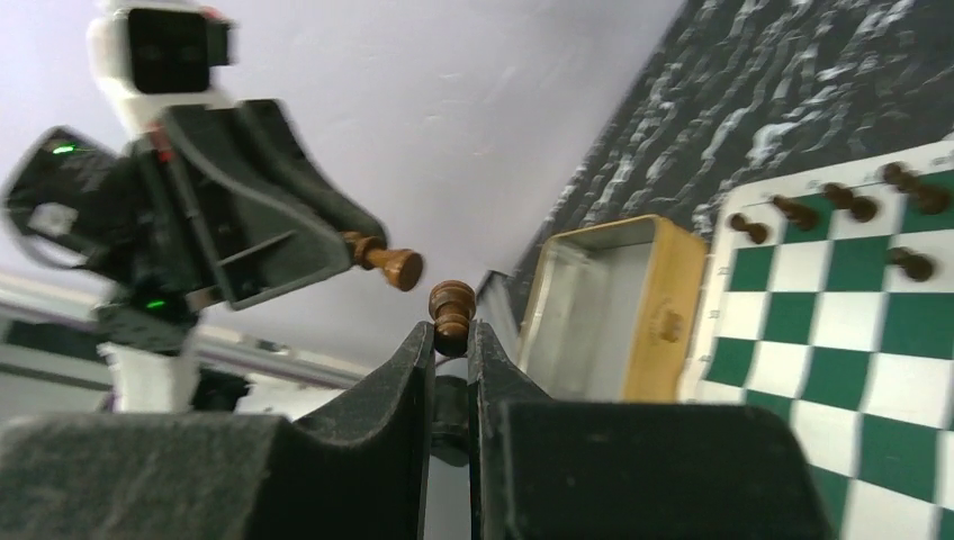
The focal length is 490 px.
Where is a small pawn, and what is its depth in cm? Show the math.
Pixel: (756, 231)
Endpoints: (729, 219), (766, 237)
Size in pixels = sqrt((766 - 729)**2 + (237 - 219)**2) = 41 px
Real size ~ 3.3 cm
Depth = focal length * real size / size in pixels = 490 * 3.3 / 41 = 39.4 cm
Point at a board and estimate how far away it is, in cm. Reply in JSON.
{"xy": [822, 336], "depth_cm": 31.1}
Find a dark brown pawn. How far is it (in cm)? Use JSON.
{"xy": [860, 205], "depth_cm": 30.3}
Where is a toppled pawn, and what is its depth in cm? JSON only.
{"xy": [451, 306], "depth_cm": 15.4}
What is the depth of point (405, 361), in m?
0.105
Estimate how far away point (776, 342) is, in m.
0.338
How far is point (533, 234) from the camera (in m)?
0.785
